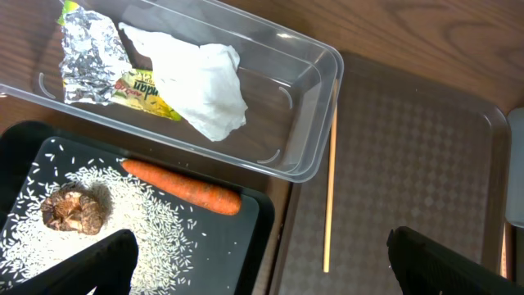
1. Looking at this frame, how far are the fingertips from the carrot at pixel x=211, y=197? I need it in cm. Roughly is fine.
20 cm.
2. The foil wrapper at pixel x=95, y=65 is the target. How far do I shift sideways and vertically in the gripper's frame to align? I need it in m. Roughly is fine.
Left 0.18 m, up 0.03 m.
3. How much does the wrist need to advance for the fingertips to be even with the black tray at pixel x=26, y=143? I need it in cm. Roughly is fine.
17 cm.
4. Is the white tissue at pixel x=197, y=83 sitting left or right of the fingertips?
Left.
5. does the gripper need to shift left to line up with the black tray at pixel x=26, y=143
Yes.
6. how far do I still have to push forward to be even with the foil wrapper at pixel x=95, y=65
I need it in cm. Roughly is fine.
22 cm.
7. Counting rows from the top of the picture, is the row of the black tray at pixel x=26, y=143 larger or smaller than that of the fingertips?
Smaller.
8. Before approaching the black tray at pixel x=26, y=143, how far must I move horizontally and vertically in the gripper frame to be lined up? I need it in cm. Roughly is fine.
Left 24 cm, down 4 cm.
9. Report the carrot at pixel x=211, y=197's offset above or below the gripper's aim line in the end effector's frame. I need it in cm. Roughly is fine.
Down 10 cm.
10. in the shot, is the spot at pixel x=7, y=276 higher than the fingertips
No.
